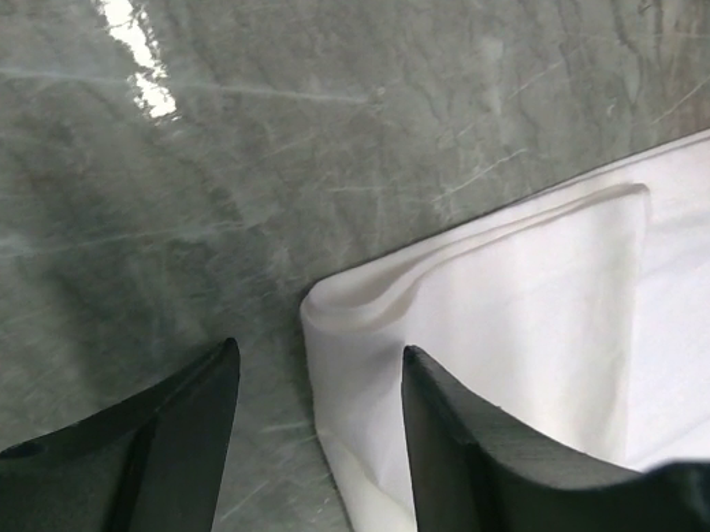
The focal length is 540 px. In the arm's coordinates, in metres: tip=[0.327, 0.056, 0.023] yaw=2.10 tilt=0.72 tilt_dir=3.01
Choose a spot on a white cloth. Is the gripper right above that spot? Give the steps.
White cloth: at (606, 305)
Where the gripper would land: (310, 349)
Gap right in the image ≈ 0.134 m
Gap up in the image ≈ -0.010 m (measured in the arm's xy plane; from this camera angle, the point appears above the landing spot)
Image right, in the arm's axes = (cos(yaw), sin(yaw)) = (cos(2.10), sin(2.10)) = (-0.505, 0.863)
Image up, in the arm's axes = (-sin(yaw), cos(yaw)) = (-0.863, -0.505)
Move = gap right × image right + gap up × image up = 0.134 × (-0.505, 0.863) + (-0.010) × (-0.863, -0.505) = (-0.059, 0.121) m
Target = tip + move = (0.327, 0.056) + (-0.059, 0.121) = (0.268, 0.177) m
Length of the move = √((-0.059)² + 0.121²) = 0.135 m
Lined up (within 0.02 m)? 0.135 ≥ 0.02, so no
